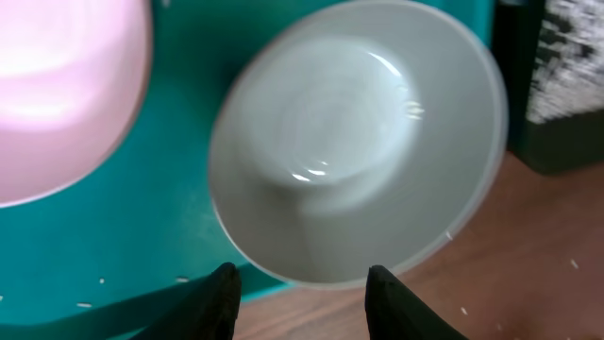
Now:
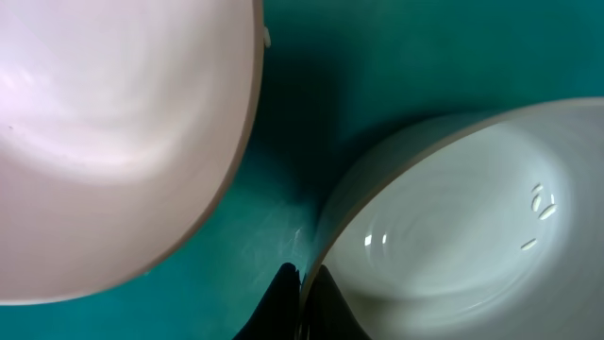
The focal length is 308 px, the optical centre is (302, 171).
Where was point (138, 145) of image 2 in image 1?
[73, 98]
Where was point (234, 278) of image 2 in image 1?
[175, 204]
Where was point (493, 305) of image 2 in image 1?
[372, 195]
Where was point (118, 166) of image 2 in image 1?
[58, 117]
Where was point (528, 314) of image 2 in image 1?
[394, 197]
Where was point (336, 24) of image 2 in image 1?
out of view
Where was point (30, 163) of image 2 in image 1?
out of view
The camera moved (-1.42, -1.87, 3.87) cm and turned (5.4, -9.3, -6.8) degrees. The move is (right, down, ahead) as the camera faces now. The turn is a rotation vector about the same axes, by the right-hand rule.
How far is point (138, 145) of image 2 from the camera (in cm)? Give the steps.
In image 1: (73, 98)
Lens distortion: small
With the camera's turn undone = (73, 98) rotated by (-5.4, 9.3, 6.8) degrees = (153, 113)
Disparity in y = 113 - 145 = -32 px
Pixels from centre = 113 - 171 = -58 px
Depth = (focal length * move down - pixels from centre * move ahead) / disparity = (308 * (-1.87) - (-58) * 3.87) / (-32) = (-575.96 - (-224.46)) / (-32) = -351.5 / (-32) = 11.0 cm
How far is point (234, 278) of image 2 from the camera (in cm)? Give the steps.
In image 1: (175, 204)
Lens distortion: small
With the camera's turn undone = (175, 204) rotated by (-5.4, 9.3, 6.8) degrees = (225, 219)
Disparity in y = 219 - 278 = -59 px
Pixels from centre = 219 - 171 = 48 px
Depth = (focal length * move down - pixels from centre * move ahead) / disparity = (308 * (-1.87) - 48 * 3.87) / (-59) = (-575.96 - 185.76) / (-59) = -761.72 / (-59) = 12.9 cm
